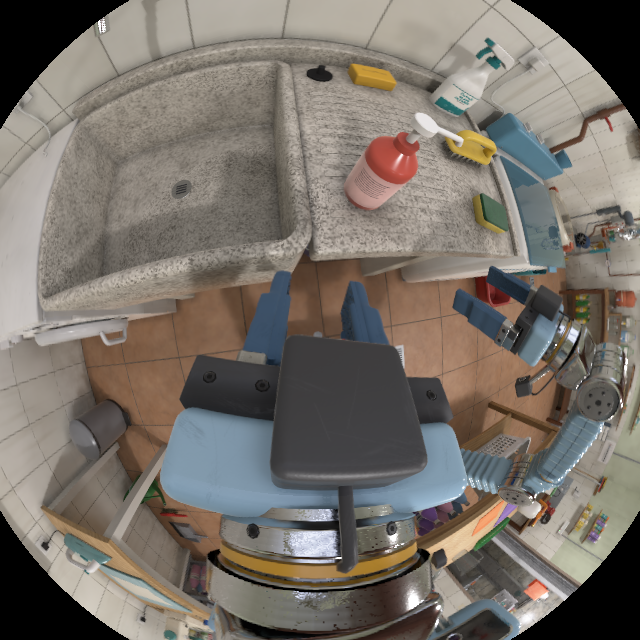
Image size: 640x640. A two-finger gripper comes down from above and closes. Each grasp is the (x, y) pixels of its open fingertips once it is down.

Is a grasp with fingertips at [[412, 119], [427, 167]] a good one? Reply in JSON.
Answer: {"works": true}

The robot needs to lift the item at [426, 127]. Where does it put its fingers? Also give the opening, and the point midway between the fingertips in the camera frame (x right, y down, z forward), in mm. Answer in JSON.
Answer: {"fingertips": [[405, 122], [427, 157]], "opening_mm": 49, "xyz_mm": [101, -190, 166]}

